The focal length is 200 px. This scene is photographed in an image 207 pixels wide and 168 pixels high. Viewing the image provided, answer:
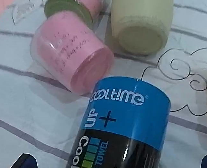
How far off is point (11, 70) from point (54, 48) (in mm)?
97

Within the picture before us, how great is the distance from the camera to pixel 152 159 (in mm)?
119

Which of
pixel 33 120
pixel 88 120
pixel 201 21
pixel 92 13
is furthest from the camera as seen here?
pixel 201 21

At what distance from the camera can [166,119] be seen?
13.7 cm

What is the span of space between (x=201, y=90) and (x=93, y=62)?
11.5 cm

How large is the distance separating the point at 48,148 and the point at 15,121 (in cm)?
5.3

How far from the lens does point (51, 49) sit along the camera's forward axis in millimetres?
183

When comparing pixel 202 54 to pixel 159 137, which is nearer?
pixel 159 137

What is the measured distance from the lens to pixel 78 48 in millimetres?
173

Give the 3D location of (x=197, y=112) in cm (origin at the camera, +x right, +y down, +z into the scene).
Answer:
(9.2, 2.7, 17.8)

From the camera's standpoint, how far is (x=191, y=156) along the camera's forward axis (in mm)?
156

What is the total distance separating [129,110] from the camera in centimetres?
12.4

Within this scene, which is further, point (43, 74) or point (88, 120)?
point (43, 74)

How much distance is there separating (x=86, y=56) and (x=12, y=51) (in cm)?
14.7

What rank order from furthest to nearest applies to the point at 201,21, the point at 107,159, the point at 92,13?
1. the point at 201,21
2. the point at 92,13
3. the point at 107,159

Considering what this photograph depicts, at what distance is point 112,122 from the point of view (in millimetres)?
122

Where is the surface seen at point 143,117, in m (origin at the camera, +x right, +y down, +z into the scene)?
(0.025, 0.021, 0.123)

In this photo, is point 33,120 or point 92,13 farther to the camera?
point 92,13

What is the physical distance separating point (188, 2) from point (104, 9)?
0.437ft

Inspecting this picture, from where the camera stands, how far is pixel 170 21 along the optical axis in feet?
0.673

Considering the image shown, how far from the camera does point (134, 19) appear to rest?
0.610 ft

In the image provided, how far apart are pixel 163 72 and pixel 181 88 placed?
0.086 ft

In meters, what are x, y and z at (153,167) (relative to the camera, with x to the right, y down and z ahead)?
(0.032, 0.054, 0.118)
